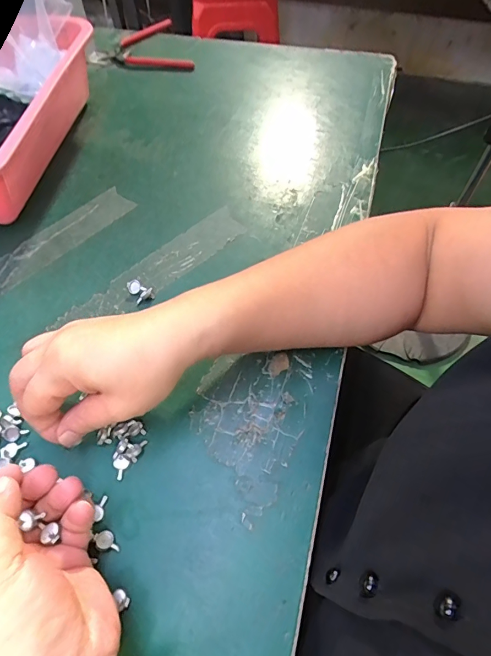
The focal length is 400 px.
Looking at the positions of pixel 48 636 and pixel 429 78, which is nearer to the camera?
pixel 48 636

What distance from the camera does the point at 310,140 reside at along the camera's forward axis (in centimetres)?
45.3

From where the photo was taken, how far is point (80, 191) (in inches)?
16.82

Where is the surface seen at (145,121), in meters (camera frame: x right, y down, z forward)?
(-0.123, -0.253, 0.487)

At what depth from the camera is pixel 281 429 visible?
0.287m

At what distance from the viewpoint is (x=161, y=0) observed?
1488 mm

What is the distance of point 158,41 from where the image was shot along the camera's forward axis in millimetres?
580

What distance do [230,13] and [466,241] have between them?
1.304m

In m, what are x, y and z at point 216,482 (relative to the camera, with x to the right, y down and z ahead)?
(-0.020, 0.105, 0.269)

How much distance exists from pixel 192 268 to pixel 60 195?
0.181m

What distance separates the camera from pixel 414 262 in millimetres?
278

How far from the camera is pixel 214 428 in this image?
289mm

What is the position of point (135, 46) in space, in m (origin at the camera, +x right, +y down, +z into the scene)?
(-0.162, -0.415, 0.584)

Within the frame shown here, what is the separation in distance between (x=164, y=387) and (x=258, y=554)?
11.9cm

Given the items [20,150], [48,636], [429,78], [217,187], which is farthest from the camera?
[429,78]

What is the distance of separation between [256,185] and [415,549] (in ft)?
1.168

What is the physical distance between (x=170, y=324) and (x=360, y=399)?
33.3 centimetres

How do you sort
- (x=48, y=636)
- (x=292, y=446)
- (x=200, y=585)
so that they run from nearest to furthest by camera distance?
(x=48, y=636), (x=200, y=585), (x=292, y=446)

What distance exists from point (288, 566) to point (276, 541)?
1.5cm

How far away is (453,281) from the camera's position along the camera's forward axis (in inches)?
10.51

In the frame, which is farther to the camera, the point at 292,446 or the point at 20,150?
the point at 20,150

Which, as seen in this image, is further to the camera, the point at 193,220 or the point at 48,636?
the point at 193,220

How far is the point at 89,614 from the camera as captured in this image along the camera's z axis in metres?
0.187
